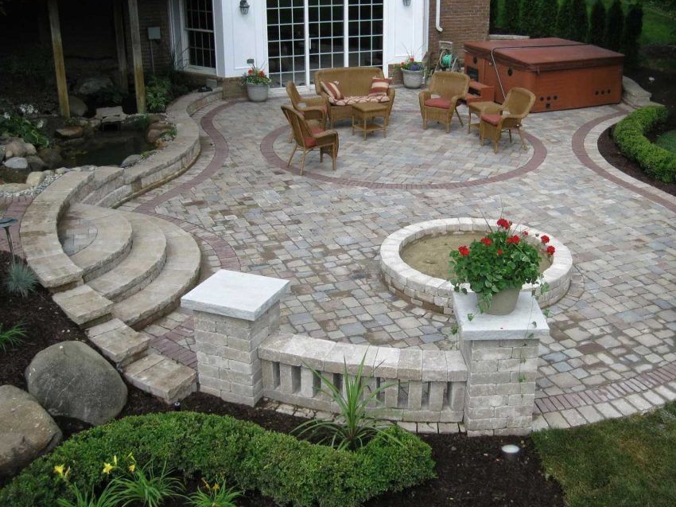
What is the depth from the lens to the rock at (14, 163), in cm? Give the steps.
Opposite edges: (2, 163), (28, 163)
Physical size across the line of sight ≈ 34.0 cm
Apparent size = 28 − 2 = 26 px
Focal length ≈ 790 px
Depth = focal length × physical size ÷ apparent size = 790 × 34.0 ÷ 26 = 1033.1 cm
